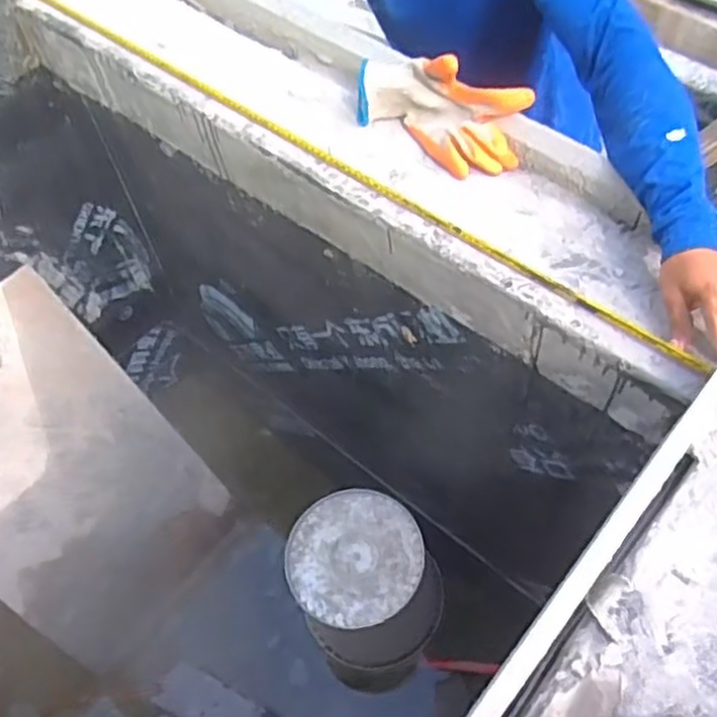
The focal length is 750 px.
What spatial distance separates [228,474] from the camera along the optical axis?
189.6cm

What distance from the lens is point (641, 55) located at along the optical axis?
79.3 centimetres

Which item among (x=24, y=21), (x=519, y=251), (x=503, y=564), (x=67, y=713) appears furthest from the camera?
(x=67, y=713)

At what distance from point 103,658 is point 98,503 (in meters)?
0.308

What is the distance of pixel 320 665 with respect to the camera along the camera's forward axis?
5.292ft

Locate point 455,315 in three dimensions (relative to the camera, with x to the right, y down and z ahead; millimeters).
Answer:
(121, -53, 938)

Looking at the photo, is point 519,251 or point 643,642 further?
point 519,251

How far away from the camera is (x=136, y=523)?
1580mm

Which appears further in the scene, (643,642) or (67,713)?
(67,713)

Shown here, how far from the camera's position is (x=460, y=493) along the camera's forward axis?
130.8 cm

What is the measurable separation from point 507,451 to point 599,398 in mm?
276

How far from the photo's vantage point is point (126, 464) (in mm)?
1581

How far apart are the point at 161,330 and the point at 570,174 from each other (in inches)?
48.14

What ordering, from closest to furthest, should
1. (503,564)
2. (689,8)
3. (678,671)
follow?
1. (678,671)
2. (503,564)
3. (689,8)

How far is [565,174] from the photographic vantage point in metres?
0.883

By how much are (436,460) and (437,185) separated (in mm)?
541

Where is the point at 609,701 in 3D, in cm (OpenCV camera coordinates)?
(19.9, 27.1, 58.4)

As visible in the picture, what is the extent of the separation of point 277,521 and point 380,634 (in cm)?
34.0

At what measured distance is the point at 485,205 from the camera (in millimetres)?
891

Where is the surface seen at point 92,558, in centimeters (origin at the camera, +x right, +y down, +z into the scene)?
(-53.8, 40.4, 153.2)

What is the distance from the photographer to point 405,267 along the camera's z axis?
0.929 metres

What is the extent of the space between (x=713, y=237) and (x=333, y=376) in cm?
74.3
